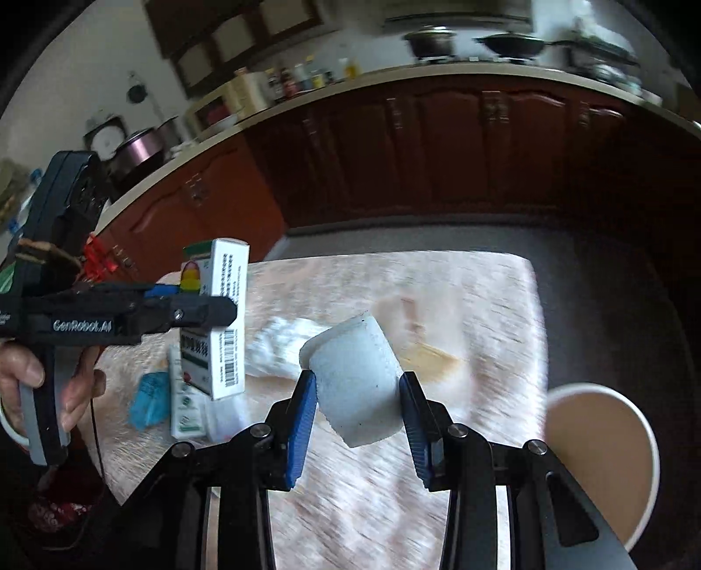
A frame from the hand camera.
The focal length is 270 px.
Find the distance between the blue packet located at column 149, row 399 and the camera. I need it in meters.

0.256

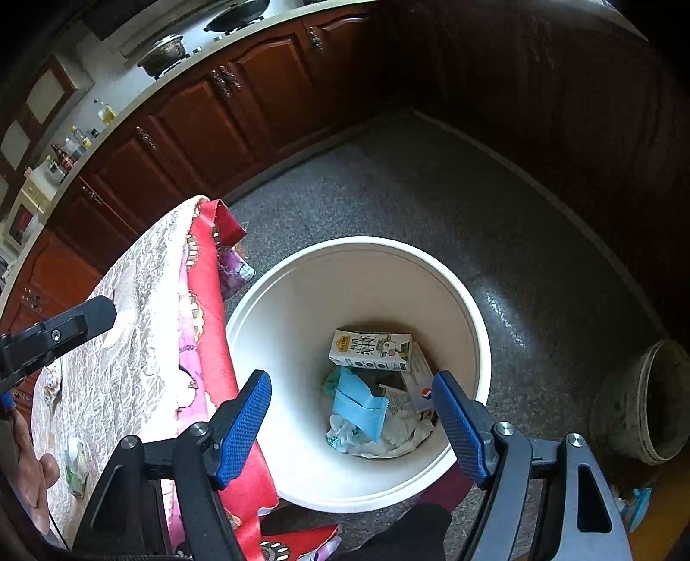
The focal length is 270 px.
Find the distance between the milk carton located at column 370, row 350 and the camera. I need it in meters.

0.387

